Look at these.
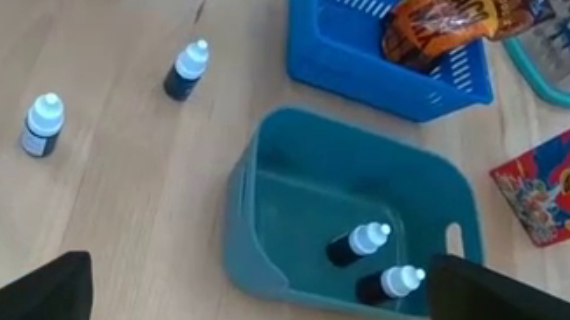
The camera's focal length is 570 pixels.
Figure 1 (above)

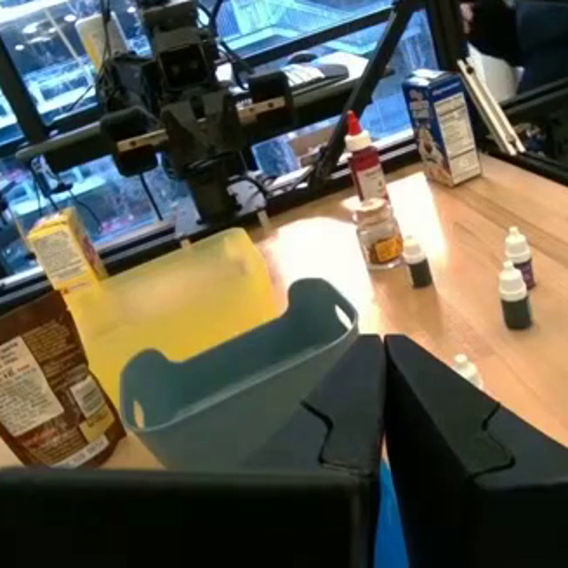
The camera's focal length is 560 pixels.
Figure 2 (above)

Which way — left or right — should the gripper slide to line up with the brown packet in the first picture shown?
right
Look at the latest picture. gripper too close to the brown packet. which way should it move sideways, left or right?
right
